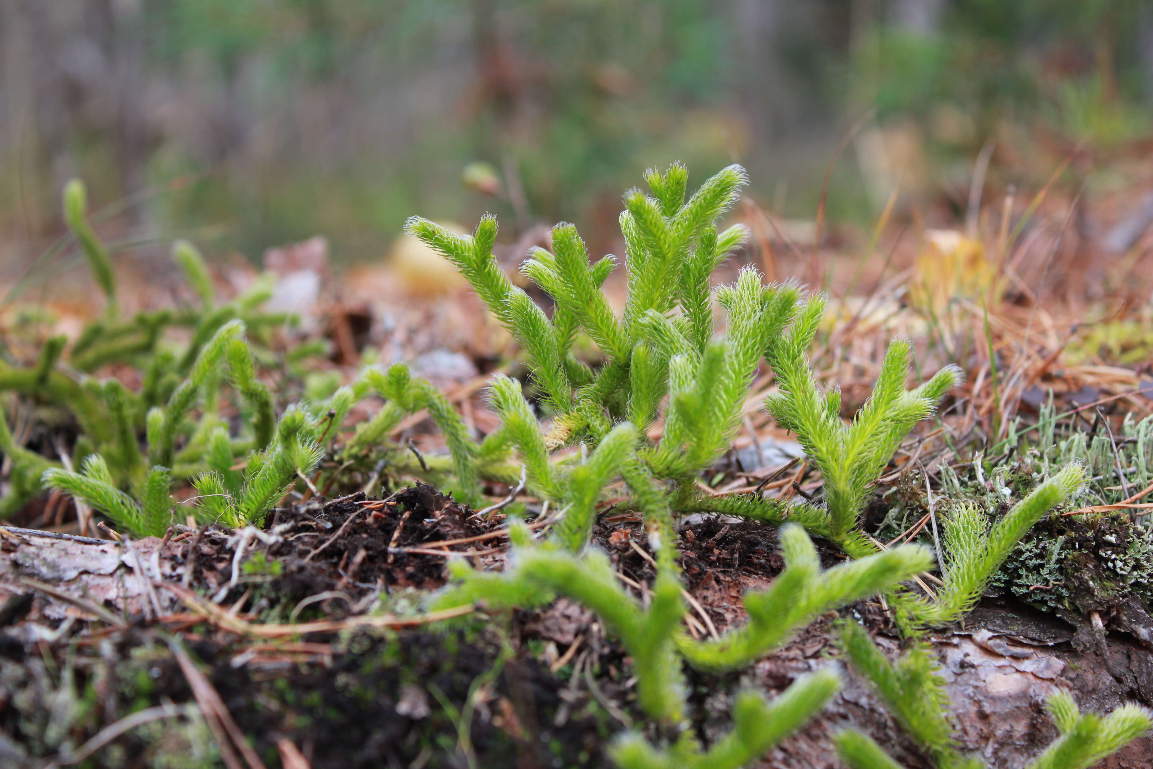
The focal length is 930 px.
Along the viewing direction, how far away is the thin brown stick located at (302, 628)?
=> ~0.19m
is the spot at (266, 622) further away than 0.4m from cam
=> No
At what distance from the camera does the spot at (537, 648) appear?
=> ~0.20m
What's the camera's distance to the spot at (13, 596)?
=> ~0.20m
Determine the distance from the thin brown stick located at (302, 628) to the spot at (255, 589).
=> ~0.02m
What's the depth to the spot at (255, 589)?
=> ~0.21m
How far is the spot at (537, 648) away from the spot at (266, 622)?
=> ~0.06m
